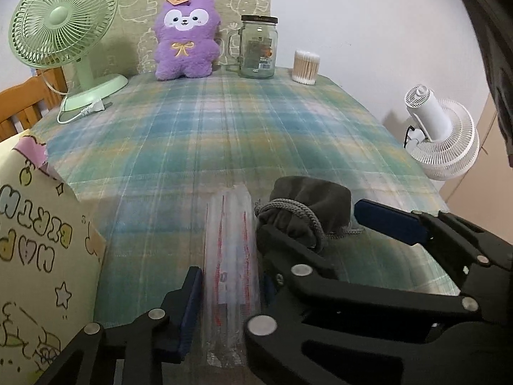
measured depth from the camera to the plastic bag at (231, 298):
9.7 centimetres.
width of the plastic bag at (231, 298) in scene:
2.7 centimetres.
